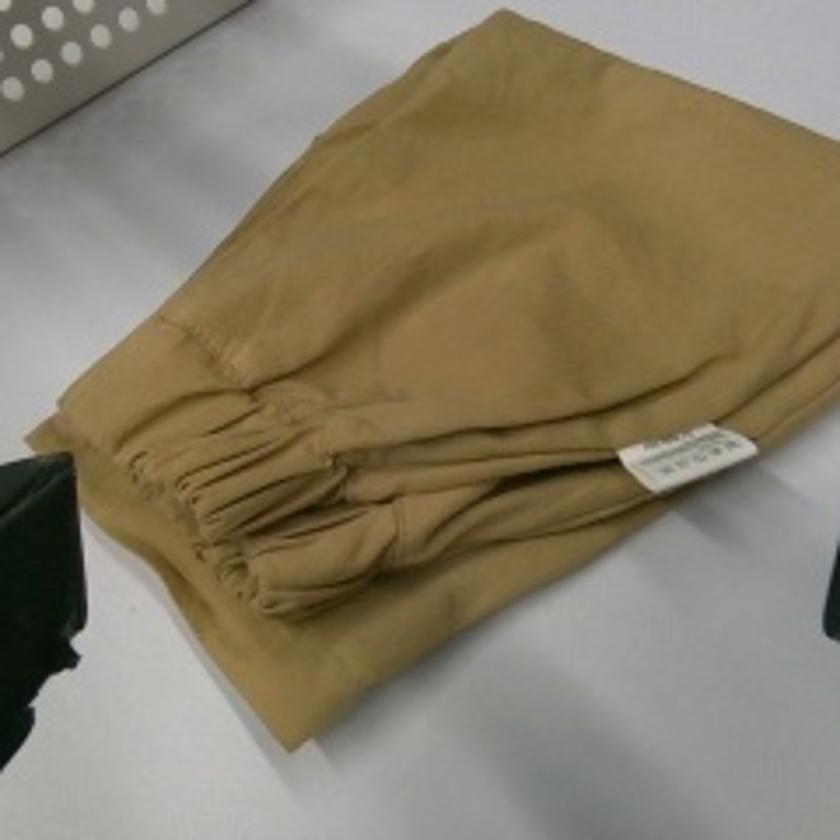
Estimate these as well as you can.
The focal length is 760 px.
<question>The label stays where it is. Does the garment at (512, 316) need to be moved left or right to reach it? Return JSON.</question>
<answer>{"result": "right"}</answer>
<question>Is the garment at (512, 316) more than 10 centimetres wide? Return JSON.</question>
<answer>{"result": true}</answer>
<question>To reach the garment at (512, 316), which vertical direction in the picture must the label travel? Return JSON.</question>
<answer>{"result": "up"}</answer>
